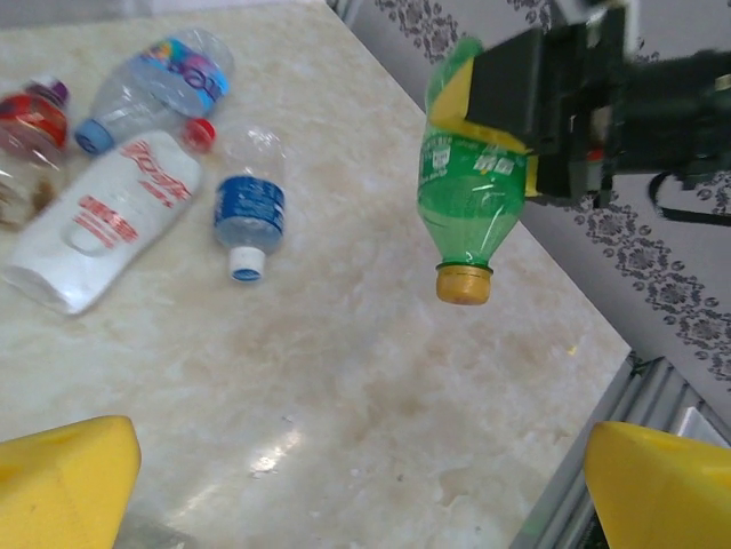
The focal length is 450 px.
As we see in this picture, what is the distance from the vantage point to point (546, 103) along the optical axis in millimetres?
221

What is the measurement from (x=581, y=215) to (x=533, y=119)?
463 mm

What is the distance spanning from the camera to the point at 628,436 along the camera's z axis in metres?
0.082

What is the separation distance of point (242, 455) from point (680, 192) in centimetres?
55.9

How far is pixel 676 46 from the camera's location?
0.473 metres

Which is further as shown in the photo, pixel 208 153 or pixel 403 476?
pixel 208 153

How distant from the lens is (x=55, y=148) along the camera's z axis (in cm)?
38.5

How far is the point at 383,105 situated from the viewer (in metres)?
0.645

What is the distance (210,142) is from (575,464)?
0.520 m

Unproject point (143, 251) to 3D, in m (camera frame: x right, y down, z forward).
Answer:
(-0.193, -0.024, 0.403)

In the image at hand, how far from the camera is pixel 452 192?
24.5 centimetres

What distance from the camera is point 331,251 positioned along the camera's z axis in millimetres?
486

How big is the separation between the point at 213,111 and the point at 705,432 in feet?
2.428

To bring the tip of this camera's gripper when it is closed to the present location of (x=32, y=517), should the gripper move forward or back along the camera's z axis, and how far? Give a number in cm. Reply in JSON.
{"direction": "back", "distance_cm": 2.8}

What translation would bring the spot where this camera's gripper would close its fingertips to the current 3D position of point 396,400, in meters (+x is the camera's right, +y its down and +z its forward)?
(0.037, 0.083, 0.339)

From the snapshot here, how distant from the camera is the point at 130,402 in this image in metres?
0.342

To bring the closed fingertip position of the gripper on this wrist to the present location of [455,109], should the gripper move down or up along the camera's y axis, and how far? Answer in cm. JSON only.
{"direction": "up", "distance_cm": 12.5}

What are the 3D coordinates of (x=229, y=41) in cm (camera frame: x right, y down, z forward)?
(-16.7, -30.7, 57.9)

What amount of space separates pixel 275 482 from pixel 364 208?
0.312 metres

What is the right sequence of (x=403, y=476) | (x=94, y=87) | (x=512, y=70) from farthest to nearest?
1. (x=94, y=87)
2. (x=403, y=476)
3. (x=512, y=70)

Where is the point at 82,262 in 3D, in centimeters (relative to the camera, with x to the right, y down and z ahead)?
(-20.5, -1.2, 33.2)

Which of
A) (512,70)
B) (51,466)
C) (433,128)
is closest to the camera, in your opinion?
(51,466)

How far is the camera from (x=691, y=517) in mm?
67

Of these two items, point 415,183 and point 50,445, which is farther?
point 415,183

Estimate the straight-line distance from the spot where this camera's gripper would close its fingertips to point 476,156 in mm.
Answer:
189

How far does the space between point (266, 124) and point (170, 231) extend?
0.193 metres

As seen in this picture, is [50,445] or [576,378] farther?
[576,378]
